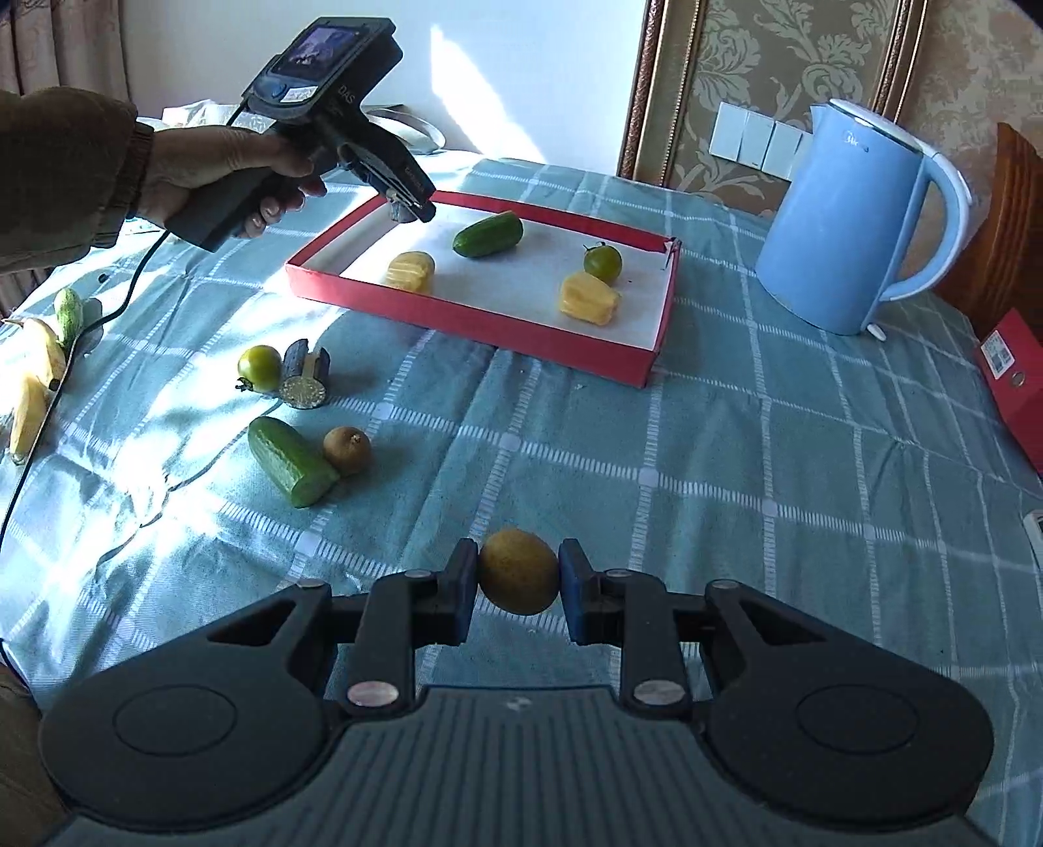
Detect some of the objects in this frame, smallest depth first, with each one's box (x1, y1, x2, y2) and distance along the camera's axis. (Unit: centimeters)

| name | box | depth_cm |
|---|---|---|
| green cucumber | [248, 416, 340, 508] | 25.1 |
| green tomato | [238, 345, 282, 394] | 30.4 |
| red box | [287, 192, 681, 387] | 33.1 |
| blue electric kettle | [756, 99, 971, 334] | 38.1 |
| red shallow box | [286, 192, 681, 387] | 39.8 |
| green tomato | [583, 242, 623, 284] | 40.6 |
| green cucumber | [453, 211, 523, 259] | 42.5 |
| white wall switch | [761, 122, 802, 179] | 55.1 |
| white wall switch | [737, 112, 775, 169] | 55.5 |
| white wall switch | [709, 102, 752, 161] | 57.9 |

